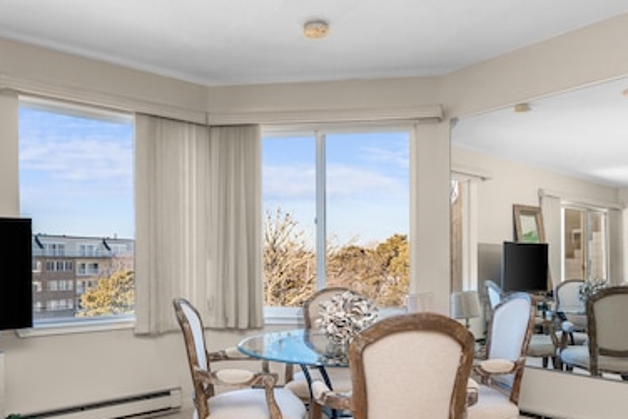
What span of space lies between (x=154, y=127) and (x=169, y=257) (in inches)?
40.2

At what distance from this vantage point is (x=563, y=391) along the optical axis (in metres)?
3.53

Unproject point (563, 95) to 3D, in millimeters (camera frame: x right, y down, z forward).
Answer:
(1634, -736, 3714)

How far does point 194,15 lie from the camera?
3370 mm

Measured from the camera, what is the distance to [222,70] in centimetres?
433

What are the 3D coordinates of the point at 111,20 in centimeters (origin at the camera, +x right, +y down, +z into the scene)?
(-128, -118, 342)

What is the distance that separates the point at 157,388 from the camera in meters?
4.05

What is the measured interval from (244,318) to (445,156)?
81.1 inches

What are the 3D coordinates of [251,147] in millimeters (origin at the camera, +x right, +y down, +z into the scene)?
(-527, -503, 4505)

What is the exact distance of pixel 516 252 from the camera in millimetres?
3916

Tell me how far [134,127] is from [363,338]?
293 centimetres

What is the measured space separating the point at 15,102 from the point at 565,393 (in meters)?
4.11

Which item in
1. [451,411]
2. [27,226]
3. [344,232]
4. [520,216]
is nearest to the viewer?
[451,411]

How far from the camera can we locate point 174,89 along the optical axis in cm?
441

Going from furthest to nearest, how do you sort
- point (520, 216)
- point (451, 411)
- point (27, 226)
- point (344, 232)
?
point (344, 232) → point (520, 216) → point (27, 226) → point (451, 411)

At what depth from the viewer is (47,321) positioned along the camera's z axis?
3.74m

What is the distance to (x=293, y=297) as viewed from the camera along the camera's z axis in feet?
15.3

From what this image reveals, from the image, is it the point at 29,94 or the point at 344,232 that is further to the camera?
the point at 344,232

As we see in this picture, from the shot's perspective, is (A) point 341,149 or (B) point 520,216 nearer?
(B) point 520,216

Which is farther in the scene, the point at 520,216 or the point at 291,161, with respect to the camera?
the point at 291,161

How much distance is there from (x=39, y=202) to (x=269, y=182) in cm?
183

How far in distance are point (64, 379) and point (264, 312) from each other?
5.46 ft

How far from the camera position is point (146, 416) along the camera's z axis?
3976 mm
